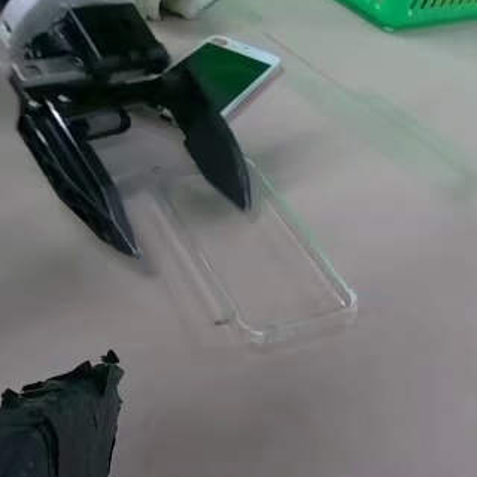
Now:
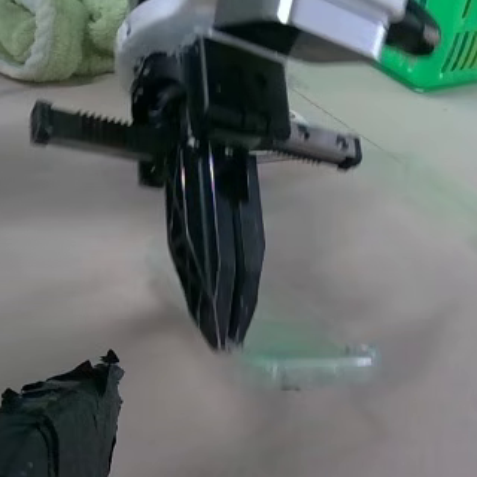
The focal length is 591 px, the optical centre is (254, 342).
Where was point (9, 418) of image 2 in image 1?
on the gripper
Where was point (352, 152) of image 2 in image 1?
moved
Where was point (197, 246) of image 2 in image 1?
moved
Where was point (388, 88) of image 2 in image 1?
[357, 27]
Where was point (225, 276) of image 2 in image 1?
moved
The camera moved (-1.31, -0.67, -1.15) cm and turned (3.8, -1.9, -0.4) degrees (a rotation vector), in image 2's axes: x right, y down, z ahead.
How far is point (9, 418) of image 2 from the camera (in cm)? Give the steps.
Same point in image 1: it moves with the camera, so can't triangulate
Depth by eye ≈ 7.4 cm
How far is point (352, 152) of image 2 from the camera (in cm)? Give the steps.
Same point in image 1: it moved, so can't triangulate
Depth by eye ≈ 24.9 cm
